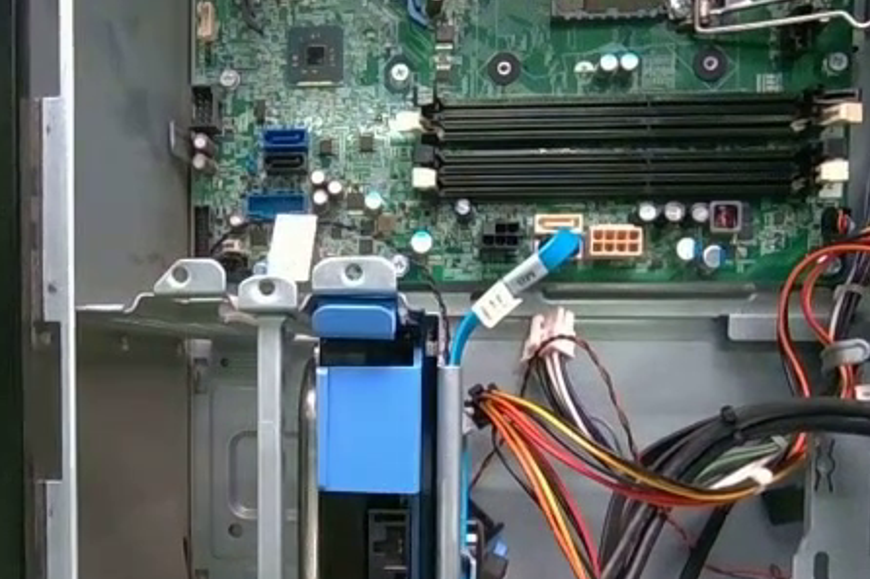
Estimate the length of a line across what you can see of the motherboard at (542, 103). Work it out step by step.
Actual size ~ 22.9 cm
Edges: (194, 103), (835, 103)
Size in the image = 835 - 194 = 641 px
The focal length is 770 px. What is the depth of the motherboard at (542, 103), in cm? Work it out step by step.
Depth = focal length * actual size / size in the image = 770 * 22.9 / 641 = 27.5 cm
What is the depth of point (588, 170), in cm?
28.0
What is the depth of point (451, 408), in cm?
16.7
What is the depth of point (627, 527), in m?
0.25
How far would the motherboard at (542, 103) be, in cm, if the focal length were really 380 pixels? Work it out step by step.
Depth = focal length * actual size / size in the image = 380 * 22.9 / 641 = 13.6 cm
